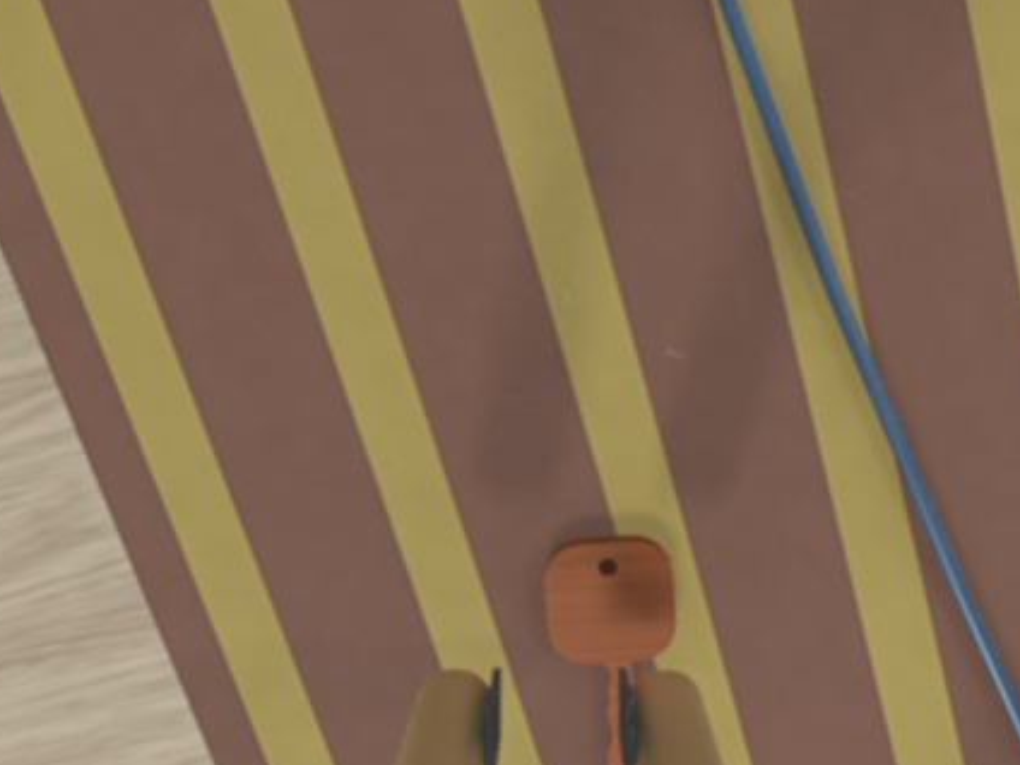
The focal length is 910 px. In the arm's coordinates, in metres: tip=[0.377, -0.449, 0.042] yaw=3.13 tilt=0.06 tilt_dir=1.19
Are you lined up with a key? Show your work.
Key: at (609, 609)
Where the gripper would land: (562, 643)
Gap right in the picture ≈ 0.010 m
Gap up in the picture ≈ 0.007 m
Picture right, in the arm's axes = (cos(yaw), sin(yaw)) = (cos(3.13), sin(3.13)) = (-1.000, 0.012)
Picture up, in the arm's axes = (-sin(yaw), cos(yaw)) = (-0.012, -1.000)
Move = gap right × picture right + gap up × picture up = 0.010 × (-1.000, 0.012) + 0.007 × (-0.012, -1.000) = (-0.010, -0.007) m
New position = tip + move = (0.377, -0.449) + (-0.010, -0.007) = (0.367, -0.456) m
Length of the move = √((-0.010)² + (-0.007)²) = 0.012 m
Lined up (within 0.02 m)? 0.012 < 0.02, so yes
